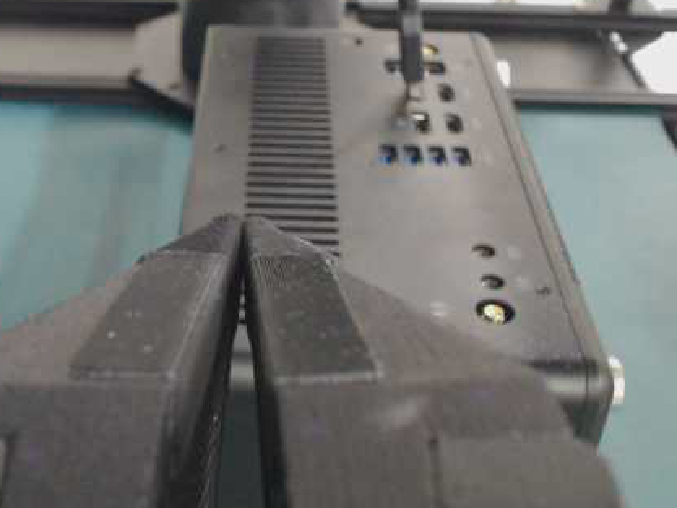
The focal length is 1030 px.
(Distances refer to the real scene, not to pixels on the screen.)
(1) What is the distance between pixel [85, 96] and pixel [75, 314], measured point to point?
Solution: It's about 0.665 m.
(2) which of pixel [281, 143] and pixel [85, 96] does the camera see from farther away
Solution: Pixel [85, 96] sits farther back.
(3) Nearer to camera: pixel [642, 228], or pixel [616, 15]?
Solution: Closer: pixel [642, 228]
